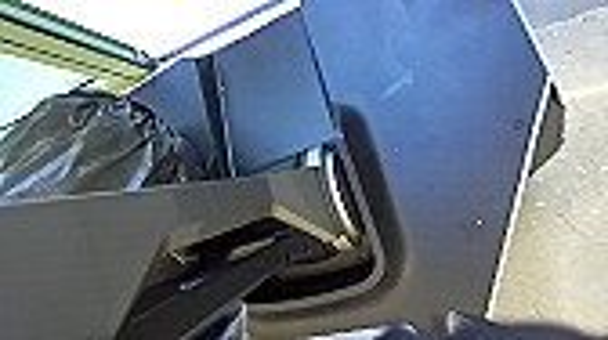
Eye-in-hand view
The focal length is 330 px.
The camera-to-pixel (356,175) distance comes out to 0.381 m.
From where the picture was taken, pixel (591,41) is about 0.571 m away.
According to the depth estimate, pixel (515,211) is 0.342 m from the camera.
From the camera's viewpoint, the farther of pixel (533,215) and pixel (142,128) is pixel (533,215).
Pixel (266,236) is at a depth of 0.318 m.
